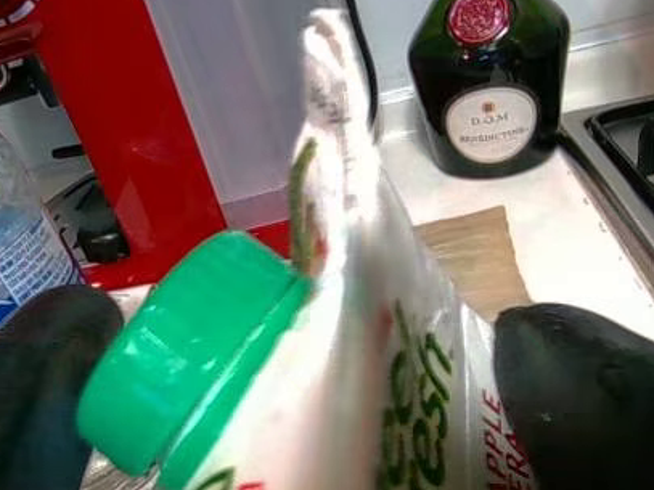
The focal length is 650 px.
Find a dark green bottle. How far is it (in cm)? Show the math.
Location: (489, 55)
Opposite edges: (419, 24), (569, 43)
Size in the image = sqrt((569 - 419)^2 + (43 - 24)^2) = 151 px
Real size: about 8.5 cm
Depth = focal length * real size / size in the image = 650 * 8.5 / 151 = 36.6 cm
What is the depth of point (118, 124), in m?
0.322
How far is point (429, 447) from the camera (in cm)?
7.4
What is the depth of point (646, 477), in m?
0.066
